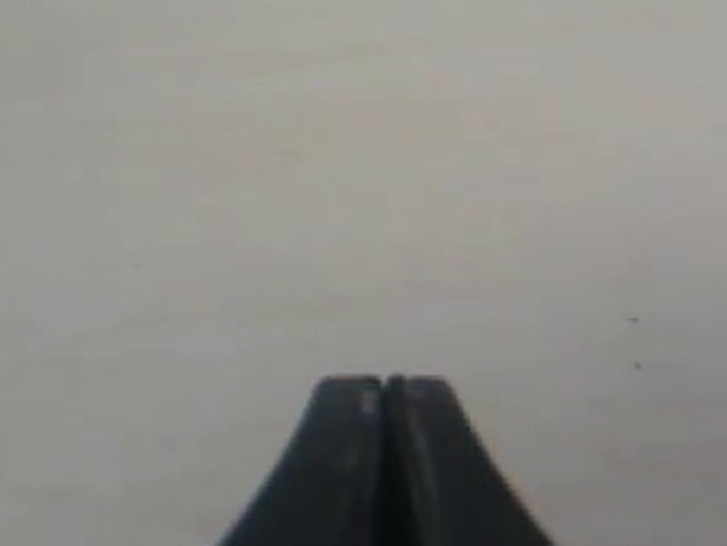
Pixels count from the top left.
What's the camera's distance to the spot at pixel column 357, row 8? [meters] Answer in a sentence.
The camera is 0.479 meters from the spot at pixel column 357, row 8.
What depth would a depth sensor at the camera report for the spot at pixel column 431, row 269? [meters] Tell me briefly.
About 0.411 meters from the camera.
Quick one: depth of the spot at pixel column 386, row 148? [meters] Answer in a sentence.
The depth is 0.441 meters.
Please report the distance between the lens and the spot at pixel column 274, row 456. [meters] Answer in a sentence.
Its depth is about 0.386 meters.
